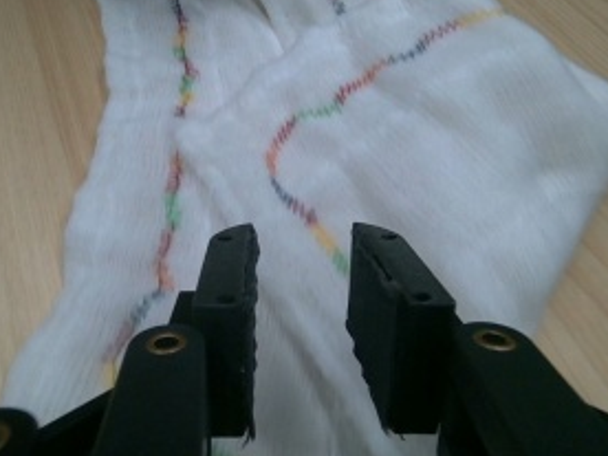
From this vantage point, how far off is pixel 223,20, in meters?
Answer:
0.205 meters
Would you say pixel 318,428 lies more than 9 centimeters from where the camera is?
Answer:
yes
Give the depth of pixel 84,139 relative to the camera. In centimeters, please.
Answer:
16.4 centimeters
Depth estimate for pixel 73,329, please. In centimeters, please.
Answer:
13.1 centimeters
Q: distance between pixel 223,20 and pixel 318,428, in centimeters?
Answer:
16.9 centimeters
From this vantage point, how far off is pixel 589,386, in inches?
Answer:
5.9 inches
